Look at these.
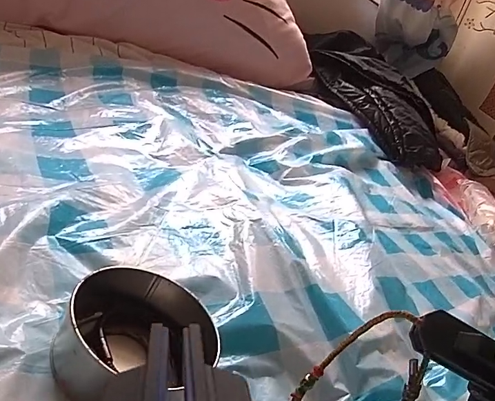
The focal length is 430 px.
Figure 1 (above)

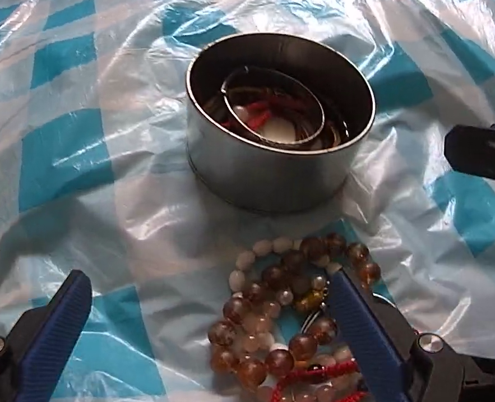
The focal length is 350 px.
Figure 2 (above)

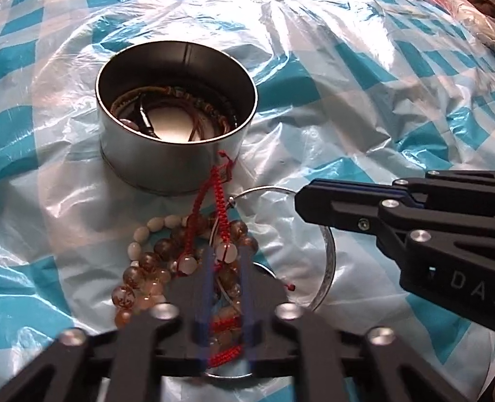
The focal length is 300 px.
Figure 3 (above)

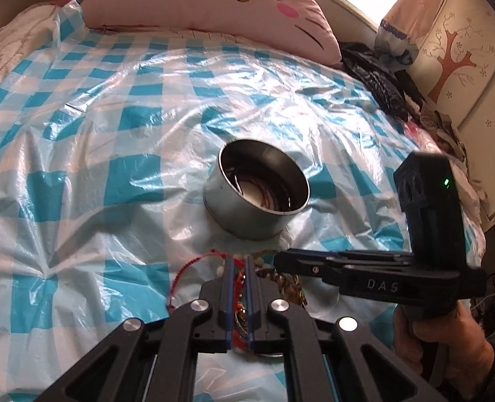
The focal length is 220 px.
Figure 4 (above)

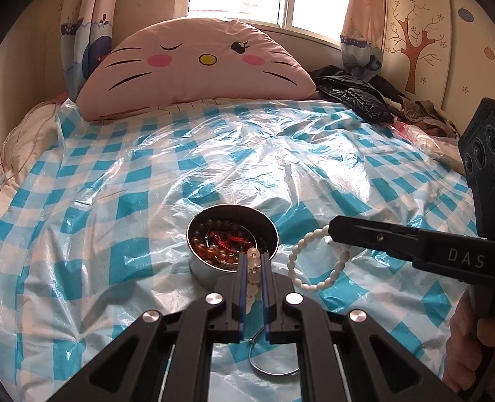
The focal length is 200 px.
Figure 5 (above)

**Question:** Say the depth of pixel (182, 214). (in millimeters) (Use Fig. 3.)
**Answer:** 170 mm

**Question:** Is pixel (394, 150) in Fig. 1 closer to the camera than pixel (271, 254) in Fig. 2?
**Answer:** no

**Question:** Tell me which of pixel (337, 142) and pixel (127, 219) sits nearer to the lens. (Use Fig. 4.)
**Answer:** pixel (127, 219)

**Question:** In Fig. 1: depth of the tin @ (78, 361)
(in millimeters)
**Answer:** 204 mm

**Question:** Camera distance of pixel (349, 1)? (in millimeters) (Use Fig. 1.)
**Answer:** 1327 mm

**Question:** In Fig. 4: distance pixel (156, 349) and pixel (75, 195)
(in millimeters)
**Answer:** 176 mm

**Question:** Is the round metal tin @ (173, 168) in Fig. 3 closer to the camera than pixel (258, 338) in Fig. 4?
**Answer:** no

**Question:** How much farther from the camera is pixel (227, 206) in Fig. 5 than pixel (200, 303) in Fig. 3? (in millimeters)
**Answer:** 163 mm

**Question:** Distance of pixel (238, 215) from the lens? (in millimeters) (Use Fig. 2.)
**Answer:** 173 mm

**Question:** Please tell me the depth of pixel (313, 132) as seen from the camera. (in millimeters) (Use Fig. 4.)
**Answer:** 344 mm

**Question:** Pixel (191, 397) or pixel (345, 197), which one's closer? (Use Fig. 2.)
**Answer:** pixel (191, 397)

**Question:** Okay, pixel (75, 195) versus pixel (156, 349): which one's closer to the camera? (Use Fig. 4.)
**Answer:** pixel (156, 349)

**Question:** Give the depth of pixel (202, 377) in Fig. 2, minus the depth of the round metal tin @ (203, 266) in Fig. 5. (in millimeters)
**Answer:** -50 mm

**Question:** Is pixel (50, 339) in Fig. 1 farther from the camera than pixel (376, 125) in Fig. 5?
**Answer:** no

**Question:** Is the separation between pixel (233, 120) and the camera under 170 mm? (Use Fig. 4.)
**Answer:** no

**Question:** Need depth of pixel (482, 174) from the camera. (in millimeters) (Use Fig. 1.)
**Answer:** 1213 mm

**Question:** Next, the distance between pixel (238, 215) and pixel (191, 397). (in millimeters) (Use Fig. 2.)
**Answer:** 91 mm

